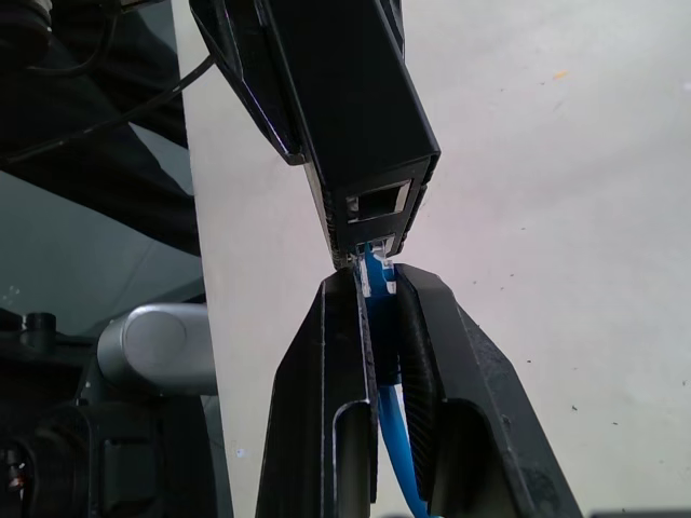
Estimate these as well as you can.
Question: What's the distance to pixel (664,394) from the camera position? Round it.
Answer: 17 centimetres from the camera.

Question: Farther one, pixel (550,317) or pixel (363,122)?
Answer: pixel (550,317)

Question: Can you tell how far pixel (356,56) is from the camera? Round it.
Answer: Pixel (356,56) sits about 8 centimetres away.

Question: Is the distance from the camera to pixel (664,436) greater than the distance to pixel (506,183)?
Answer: no

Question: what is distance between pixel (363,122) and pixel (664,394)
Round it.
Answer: Somewhere around 17 centimetres.

